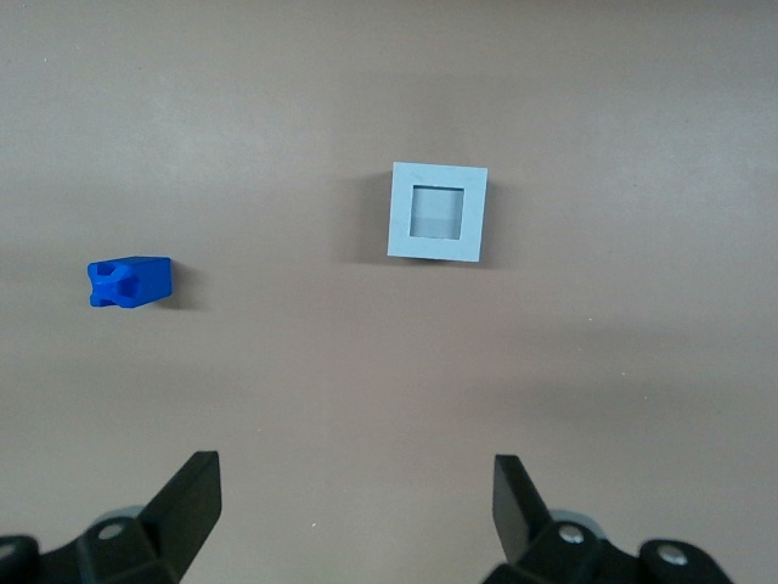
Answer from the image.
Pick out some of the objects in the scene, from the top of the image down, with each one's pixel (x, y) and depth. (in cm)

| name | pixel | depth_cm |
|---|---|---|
| blue plastic block | [437, 212] | 46.2 |
| blue plastic block | [130, 281] | 48.0 |

